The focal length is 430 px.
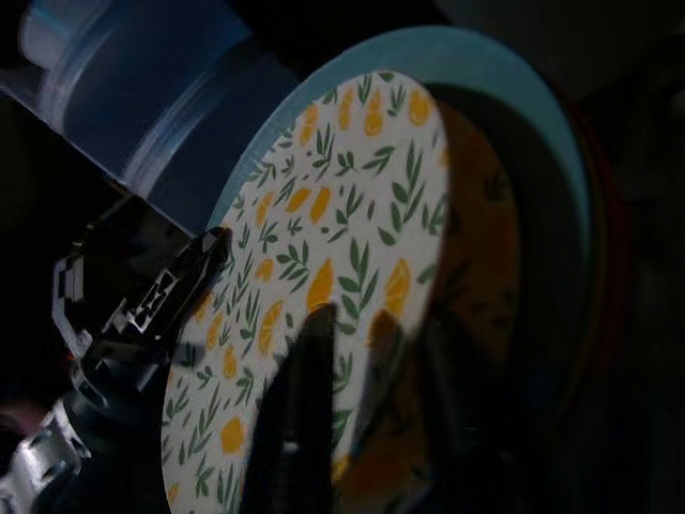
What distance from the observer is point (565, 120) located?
115 millimetres

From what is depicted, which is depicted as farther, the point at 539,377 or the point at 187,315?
the point at 187,315

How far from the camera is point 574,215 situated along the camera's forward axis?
0.106 meters

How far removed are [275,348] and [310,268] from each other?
0.033m

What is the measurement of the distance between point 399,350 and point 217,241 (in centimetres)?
16.1

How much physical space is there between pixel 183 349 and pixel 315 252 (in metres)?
0.106

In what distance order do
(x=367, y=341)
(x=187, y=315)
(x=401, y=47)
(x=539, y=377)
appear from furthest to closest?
1. (x=187, y=315)
2. (x=401, y=47)
3. (x=367, y=341)
4. (x=539, y=377)

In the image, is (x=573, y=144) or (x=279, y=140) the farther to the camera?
(x=279, y=140)

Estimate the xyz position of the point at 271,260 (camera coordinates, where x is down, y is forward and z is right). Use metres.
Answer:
(0.007, 0.195, -0.035)

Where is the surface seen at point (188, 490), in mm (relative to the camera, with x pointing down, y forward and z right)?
(95, 164, -62)

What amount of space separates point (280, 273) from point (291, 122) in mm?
88

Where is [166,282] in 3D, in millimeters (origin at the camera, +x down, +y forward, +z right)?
(20, 239, -102)

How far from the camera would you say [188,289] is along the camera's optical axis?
23.5cm

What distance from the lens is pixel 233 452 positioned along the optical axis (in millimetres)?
153

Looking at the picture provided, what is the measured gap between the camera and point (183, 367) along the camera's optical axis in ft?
0.700

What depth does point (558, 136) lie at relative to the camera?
0.115 m

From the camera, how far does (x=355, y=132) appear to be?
172mm

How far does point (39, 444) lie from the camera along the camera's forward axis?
23.8 centimetres

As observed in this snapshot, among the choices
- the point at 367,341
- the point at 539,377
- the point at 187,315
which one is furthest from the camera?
the point at 187,315

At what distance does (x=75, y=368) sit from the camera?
9.16 inches

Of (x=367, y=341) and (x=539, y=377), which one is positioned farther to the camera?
(x=367, y=341)

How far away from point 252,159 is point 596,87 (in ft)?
0.738
